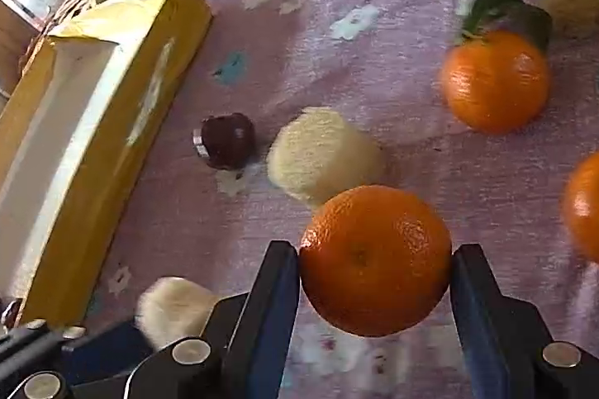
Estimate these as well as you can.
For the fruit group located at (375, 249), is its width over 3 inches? No
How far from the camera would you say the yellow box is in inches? 14
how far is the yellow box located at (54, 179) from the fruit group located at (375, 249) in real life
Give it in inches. 14
